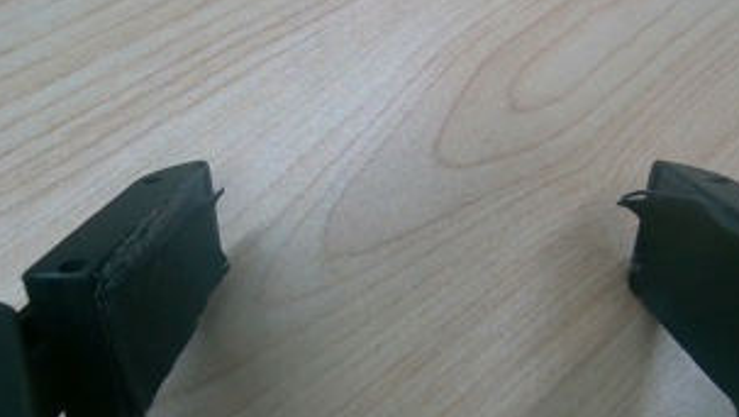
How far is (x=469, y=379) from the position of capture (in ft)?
0.310

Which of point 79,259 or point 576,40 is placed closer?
point 79,259

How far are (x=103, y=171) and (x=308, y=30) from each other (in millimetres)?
56

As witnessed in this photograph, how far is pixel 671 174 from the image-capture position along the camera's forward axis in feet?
0.262

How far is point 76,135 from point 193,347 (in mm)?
56

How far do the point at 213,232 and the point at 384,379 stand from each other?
0.040 metres

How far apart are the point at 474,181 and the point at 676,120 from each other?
49mm

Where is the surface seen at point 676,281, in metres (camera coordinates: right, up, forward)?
(0.046, -0.011, 0.078)

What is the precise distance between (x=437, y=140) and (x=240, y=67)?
4.9cm

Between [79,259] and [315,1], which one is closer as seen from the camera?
[79,259]

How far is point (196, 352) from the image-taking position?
99 millimetres

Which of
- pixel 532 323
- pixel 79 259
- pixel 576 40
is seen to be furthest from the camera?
pixel 576 40

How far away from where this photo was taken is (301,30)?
0.419 feet

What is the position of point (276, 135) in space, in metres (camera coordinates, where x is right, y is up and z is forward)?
(-0.020, 0.016, 0.117)

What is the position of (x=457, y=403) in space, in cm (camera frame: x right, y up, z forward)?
(1.6, -3.5, 9.3)

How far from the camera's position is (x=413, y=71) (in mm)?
122

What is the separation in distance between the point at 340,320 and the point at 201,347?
0.026 metres

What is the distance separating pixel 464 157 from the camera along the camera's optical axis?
112mm

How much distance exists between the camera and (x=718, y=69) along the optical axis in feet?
0.392

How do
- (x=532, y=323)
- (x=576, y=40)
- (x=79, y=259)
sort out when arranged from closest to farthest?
(x=79, y=259) < (x=532, y=323) < (x=576, y=40)

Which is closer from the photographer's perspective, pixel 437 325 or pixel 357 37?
pixel 437 325

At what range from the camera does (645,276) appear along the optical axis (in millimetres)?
92

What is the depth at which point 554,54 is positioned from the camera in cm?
12.2
